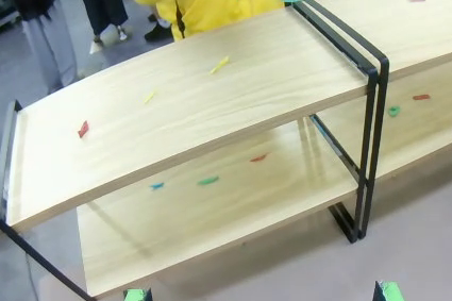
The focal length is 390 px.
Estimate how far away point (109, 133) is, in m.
0.376
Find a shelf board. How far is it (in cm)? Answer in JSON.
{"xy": [140, 230], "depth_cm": 52.1}
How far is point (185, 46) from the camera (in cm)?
45.1
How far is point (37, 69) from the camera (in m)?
2.897
